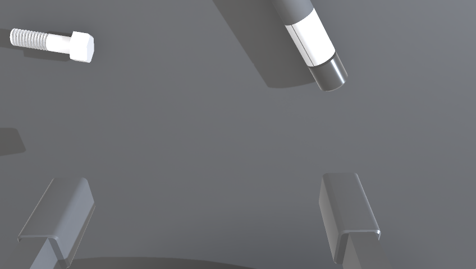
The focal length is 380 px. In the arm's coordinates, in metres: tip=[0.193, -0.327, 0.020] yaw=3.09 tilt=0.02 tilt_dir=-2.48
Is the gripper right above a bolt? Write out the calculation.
Bolt: pixel (56, 43)
Going straight down, the gripper lands at: (212, 98)
Gap right in the picture ≈ -0.051 m
Gap up in the picture ≈ 0.027 m
Picture right, in the arm's axes = (cos(yaw), sin(yaw)) = (cos(3.09), sin(3.09)) = (-0.999, 0.052)
Picture up, in the arm's axes = (-sin(yaw), cos(yaw)) = (-0.052, -0.999)
Move = gap right * picture right + gap up * picture up = -0.051 * (-0.999, 0.052) + 0.027 * (-0.052, -0.999) = (0.050, -0.030) m
New position = tip + move = (0.193, -0.327) + (0.050, -0.030) = (0.243, -0.357) m
Distance to move = sqrt(0.050^2 + (-0.030)^2) = 0.058 m
Lined up (within 0.02 m)? 0.058 >= 0.02, so no
